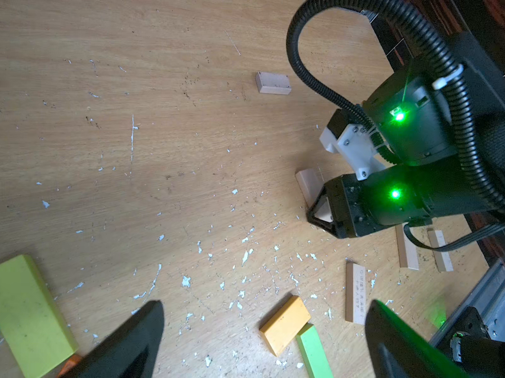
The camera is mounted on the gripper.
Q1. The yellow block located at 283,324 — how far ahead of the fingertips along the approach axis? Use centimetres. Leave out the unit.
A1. 9.4

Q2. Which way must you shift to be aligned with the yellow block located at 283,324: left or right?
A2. right

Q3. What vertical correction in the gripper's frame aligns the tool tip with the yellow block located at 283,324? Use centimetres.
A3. 15.5 down

